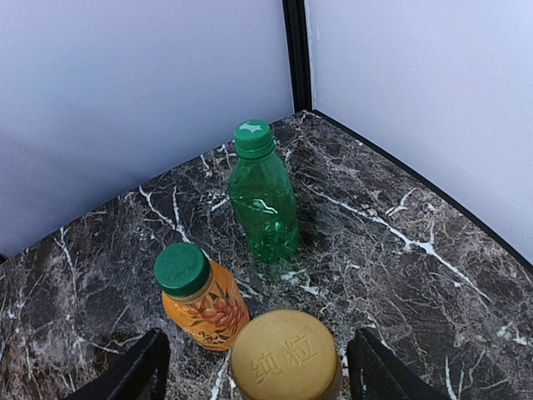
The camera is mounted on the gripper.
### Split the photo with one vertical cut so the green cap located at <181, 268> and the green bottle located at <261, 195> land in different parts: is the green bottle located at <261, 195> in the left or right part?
right

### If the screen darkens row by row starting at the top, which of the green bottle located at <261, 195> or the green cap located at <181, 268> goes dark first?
the green bottle

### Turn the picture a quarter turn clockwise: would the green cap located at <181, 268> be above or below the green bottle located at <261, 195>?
above

